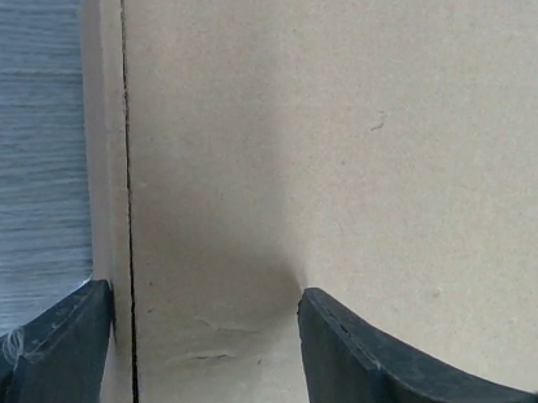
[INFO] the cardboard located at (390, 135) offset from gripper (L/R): 0.057 metres to the right.
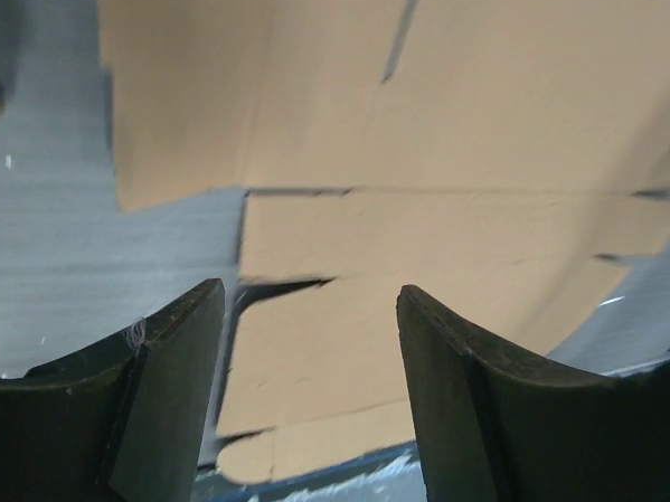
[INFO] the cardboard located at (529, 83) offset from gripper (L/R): 0.122 metres to the right.
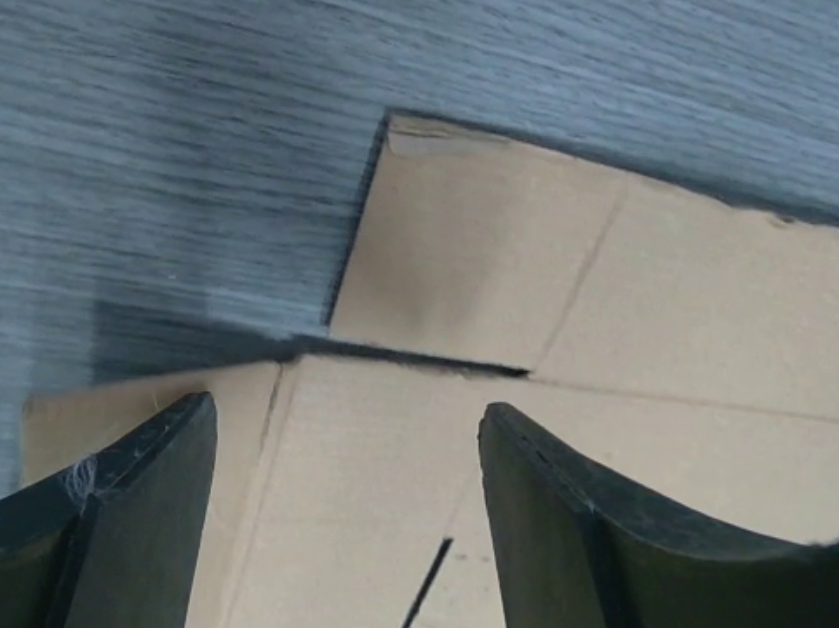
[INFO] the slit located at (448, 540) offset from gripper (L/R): 0.032 metres to the right.
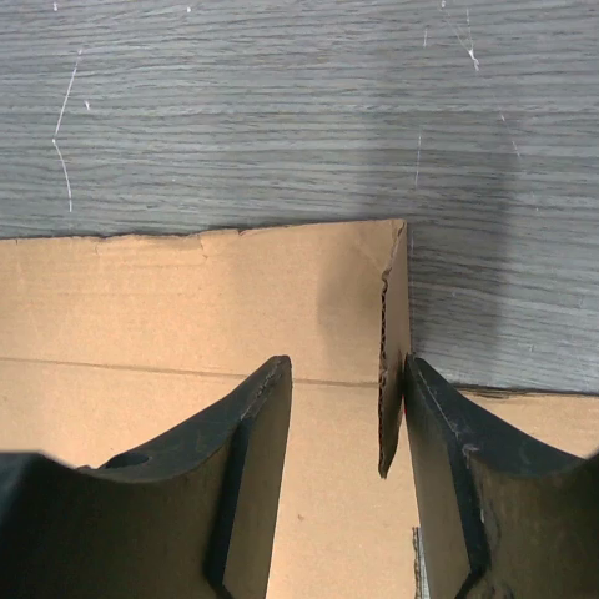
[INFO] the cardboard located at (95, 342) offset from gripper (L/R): 0.113 metres to the left.
